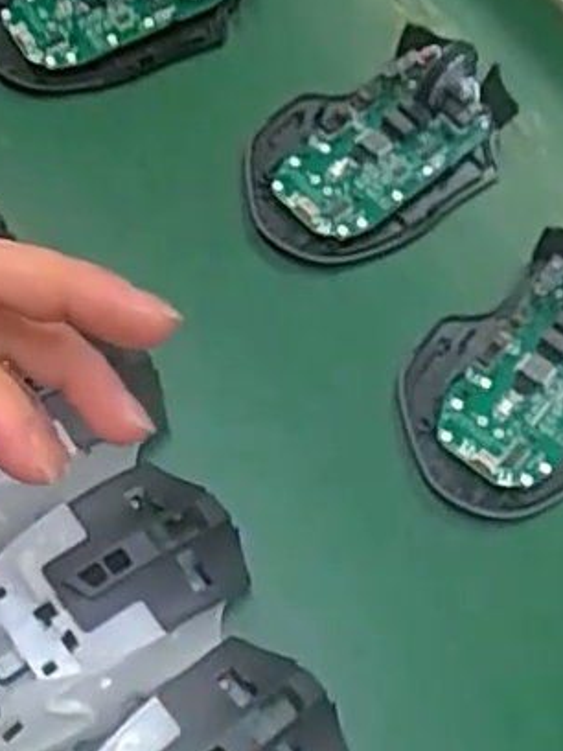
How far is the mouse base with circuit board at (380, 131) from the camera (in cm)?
43.9
